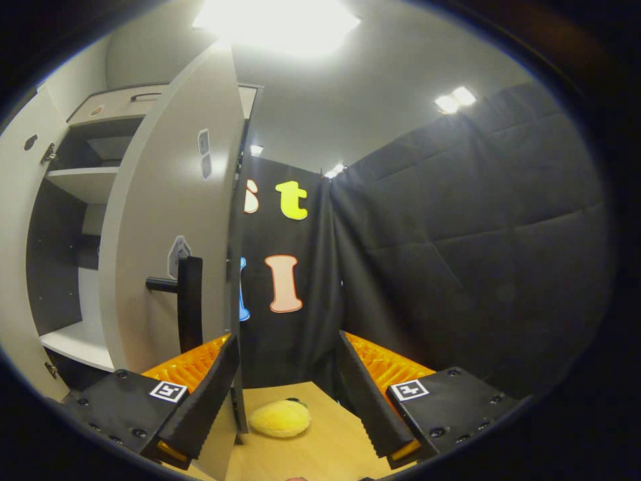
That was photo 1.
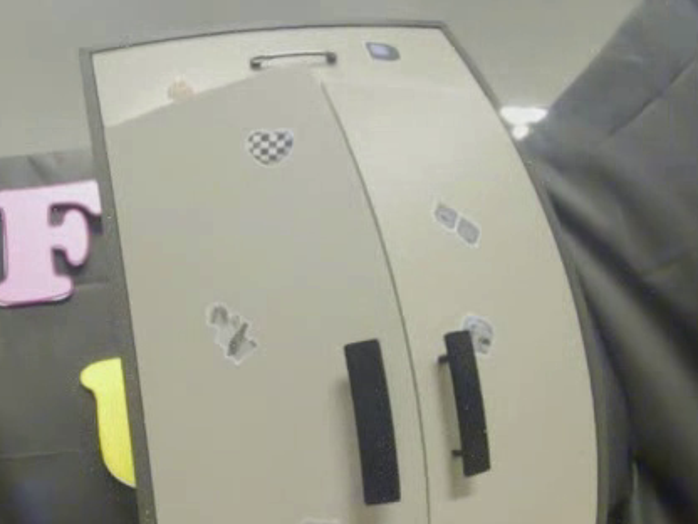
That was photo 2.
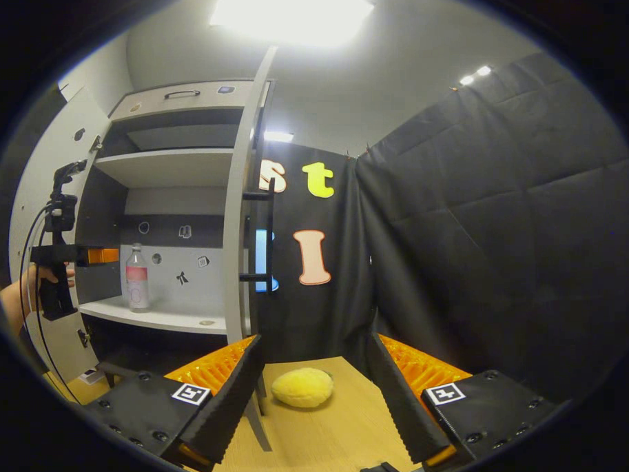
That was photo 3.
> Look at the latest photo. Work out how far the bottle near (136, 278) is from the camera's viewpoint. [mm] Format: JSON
{"value_mm": 455}
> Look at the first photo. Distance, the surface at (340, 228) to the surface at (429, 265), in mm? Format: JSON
{"value_mm": 574}
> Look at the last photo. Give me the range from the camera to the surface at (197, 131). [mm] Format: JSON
{"value_mm": 600}
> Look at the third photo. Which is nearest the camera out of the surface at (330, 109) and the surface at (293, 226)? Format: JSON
{"value": "surface at (293, 226)"}
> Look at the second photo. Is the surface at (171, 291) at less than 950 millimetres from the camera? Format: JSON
{"value": true}
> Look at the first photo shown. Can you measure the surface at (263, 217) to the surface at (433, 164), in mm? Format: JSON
{"value_mm": 844}
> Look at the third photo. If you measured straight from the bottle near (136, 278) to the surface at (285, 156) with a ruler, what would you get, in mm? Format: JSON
{"value_mm": 1042}
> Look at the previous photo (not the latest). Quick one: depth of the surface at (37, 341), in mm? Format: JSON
{"value_mm": 943}
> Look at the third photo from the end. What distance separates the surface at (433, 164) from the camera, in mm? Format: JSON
{"value_mm": 777}
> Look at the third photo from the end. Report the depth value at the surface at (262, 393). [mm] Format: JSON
{"value_mm": 714}
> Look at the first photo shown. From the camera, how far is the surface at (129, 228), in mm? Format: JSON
{"value_mm": 97}
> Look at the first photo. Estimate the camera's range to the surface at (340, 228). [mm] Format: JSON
{"value_mm": 1206}
